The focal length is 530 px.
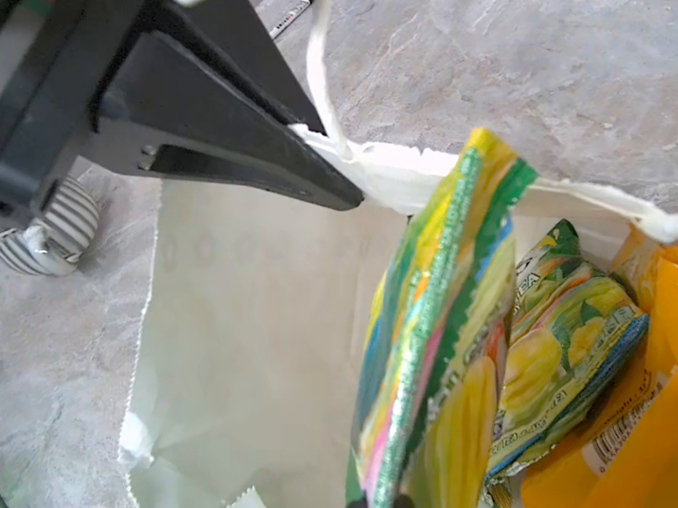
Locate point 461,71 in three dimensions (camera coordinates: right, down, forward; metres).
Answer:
(0.135, -0.186, 0.560)

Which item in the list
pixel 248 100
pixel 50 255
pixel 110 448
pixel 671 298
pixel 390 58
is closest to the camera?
pixel 248 100

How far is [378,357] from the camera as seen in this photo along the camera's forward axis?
96 mm

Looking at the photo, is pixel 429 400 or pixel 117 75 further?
pixel 117 75

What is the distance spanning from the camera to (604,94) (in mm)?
484

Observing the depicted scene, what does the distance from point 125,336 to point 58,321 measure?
0.288ft

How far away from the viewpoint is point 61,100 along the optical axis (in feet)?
0.400

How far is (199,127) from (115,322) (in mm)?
428

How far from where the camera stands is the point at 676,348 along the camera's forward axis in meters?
0.201

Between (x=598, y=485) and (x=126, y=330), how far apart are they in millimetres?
426

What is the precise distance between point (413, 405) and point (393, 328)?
0.52 inches

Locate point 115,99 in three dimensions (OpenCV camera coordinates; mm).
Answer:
(-52, -34, 128)

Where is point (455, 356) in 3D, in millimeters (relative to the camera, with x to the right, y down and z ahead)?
(22, 18, 97)

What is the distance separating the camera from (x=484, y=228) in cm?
10.1

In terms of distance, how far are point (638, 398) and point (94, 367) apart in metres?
0.450

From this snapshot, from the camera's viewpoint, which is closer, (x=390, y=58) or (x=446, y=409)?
(x=446, y=409)

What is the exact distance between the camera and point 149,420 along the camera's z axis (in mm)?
191

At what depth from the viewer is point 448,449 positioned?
0.100 m

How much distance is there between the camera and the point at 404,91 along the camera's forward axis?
1.871 feet

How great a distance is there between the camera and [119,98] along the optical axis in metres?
0.128

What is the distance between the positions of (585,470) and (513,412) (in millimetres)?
57

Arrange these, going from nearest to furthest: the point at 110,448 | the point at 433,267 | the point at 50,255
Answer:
1. the point at 433,267
2. the point at 110,448
3. the point at 50,255

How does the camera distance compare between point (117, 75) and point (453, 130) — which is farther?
point (453, 130)
